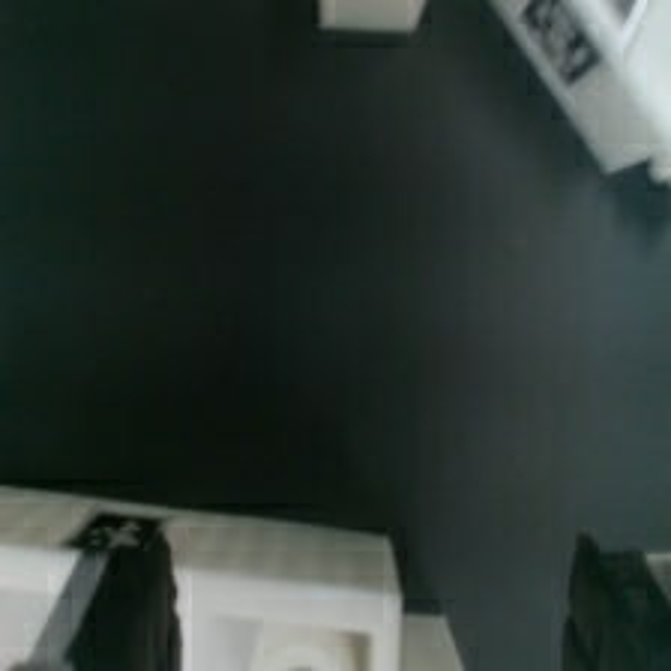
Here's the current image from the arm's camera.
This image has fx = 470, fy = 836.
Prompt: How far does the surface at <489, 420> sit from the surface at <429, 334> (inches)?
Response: roughly 1 inch

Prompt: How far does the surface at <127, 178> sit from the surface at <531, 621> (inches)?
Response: roughly 6 inches

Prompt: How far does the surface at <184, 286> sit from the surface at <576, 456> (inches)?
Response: roughly 5 inches

